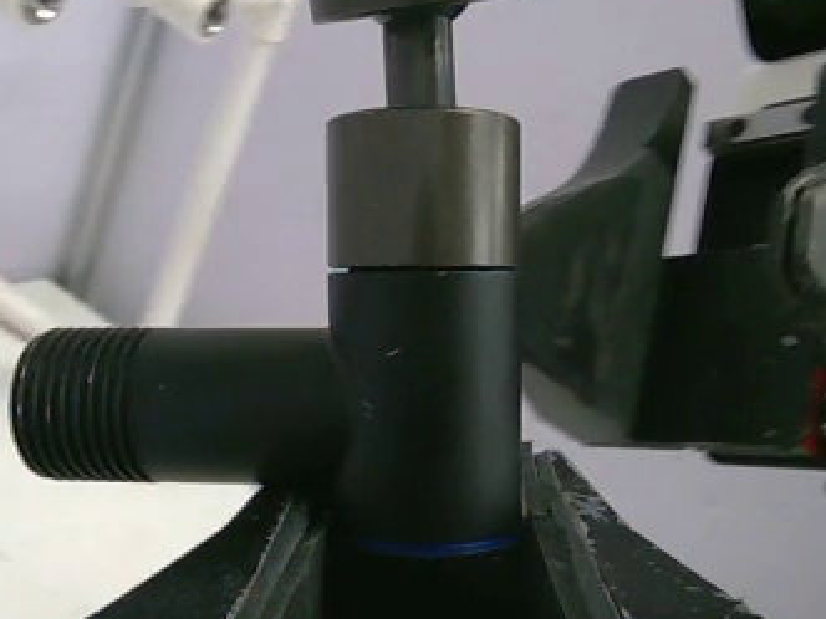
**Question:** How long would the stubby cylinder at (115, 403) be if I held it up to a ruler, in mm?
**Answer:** ~44 mm

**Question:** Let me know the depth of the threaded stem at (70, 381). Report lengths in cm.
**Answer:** ~12.6 cm

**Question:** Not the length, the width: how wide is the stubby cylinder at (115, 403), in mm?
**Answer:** ~20 mm

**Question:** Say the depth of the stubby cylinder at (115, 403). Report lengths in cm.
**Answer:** ~12.5 cm

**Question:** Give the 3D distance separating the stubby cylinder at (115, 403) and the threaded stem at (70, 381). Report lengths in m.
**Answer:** ~0.007 m

